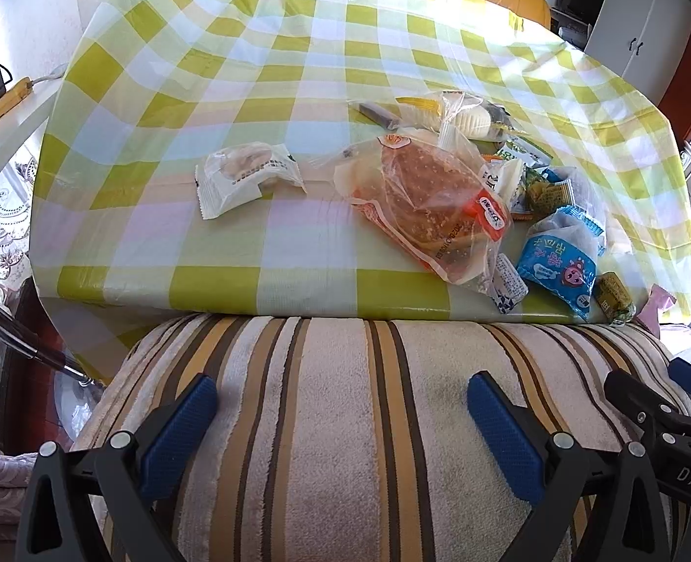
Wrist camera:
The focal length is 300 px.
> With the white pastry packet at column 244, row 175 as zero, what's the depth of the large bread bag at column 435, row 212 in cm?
-3.5 centimeters.
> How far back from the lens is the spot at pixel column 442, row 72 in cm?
37.9 centimeters.
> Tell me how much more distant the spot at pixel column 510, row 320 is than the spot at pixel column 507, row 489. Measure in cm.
10.5 centimeters.
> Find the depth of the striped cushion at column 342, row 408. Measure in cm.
9.8 centimeters.
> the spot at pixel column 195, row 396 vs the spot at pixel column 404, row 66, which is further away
The spot at pixel column 404, row 66.
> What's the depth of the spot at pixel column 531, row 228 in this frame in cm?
20.2 centimeters.
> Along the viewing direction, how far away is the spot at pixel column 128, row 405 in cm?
10.3 centimeters.
